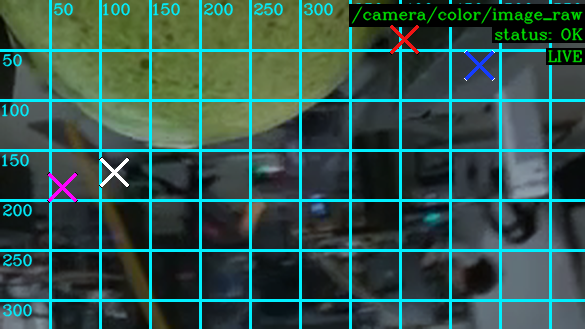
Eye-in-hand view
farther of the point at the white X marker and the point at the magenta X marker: The point at the magenta X marker
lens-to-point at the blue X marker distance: 0.09 m
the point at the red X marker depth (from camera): 0.10 m
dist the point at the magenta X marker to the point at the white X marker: 4.96 m
